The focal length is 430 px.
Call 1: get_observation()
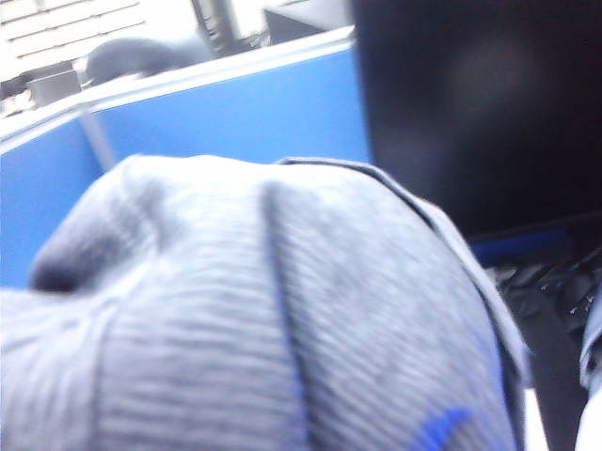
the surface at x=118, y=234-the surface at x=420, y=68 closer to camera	the surface at x=118, y=234
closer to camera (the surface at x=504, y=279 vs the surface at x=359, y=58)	the surface at x=359, y=58
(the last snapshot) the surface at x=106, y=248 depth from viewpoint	4 in
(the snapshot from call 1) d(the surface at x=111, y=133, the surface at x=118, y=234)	22 in
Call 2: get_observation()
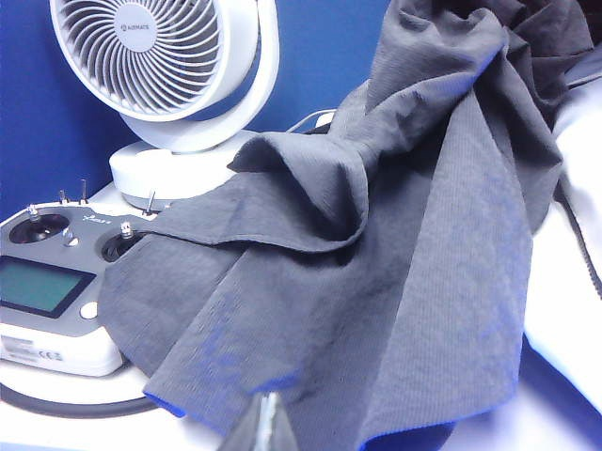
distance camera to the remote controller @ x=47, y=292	12 in
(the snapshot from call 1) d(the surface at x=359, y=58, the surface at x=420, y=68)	2 in
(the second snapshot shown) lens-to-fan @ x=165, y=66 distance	18 in
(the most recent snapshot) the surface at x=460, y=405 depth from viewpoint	7 in
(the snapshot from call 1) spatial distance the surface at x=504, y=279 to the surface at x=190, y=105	19 in
